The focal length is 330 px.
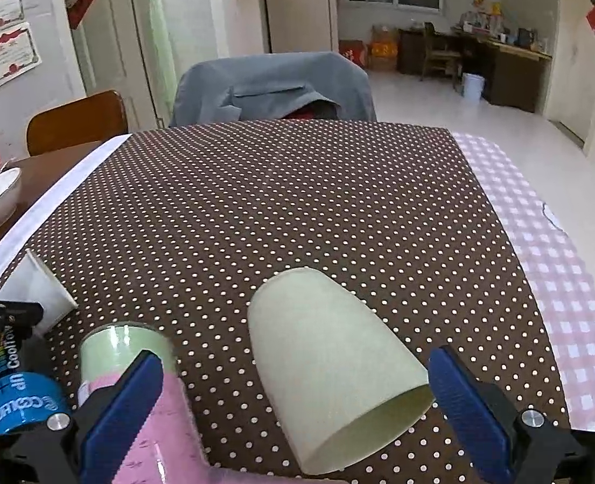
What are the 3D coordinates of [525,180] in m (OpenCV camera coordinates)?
(0.317, -0.089, 0.380)

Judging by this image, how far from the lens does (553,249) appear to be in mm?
277

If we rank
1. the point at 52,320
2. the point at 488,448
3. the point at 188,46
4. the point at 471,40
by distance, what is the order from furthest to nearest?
the point at 471,40
the point at 188,46
the point at 52,320
the point at 488,448

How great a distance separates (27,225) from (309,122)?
48.7 cm

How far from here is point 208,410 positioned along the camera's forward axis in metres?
0.19

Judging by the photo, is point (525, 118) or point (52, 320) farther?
point (525, 118)

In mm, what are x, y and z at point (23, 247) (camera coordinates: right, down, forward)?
(-373, 1, 342)

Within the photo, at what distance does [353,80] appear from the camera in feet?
2.31

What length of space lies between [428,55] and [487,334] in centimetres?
423.7

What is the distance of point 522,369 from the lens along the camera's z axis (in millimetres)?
186

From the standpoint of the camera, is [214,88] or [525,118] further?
[525,118]

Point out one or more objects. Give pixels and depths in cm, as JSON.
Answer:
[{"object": "pink checked cloth", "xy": [562, 275], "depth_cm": 24.9}, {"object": "cream cup", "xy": [336, 372], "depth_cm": 13.3}, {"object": "green-lidded pink jar", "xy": [163, 455], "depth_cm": 11.6}]

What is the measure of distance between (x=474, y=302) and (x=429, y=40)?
4291 mm

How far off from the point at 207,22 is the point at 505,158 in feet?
6.71

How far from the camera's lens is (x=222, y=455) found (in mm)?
166

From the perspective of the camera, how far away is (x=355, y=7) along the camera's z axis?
12.070 feet

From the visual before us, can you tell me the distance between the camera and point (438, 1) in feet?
11.15

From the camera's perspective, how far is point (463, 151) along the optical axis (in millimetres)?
441
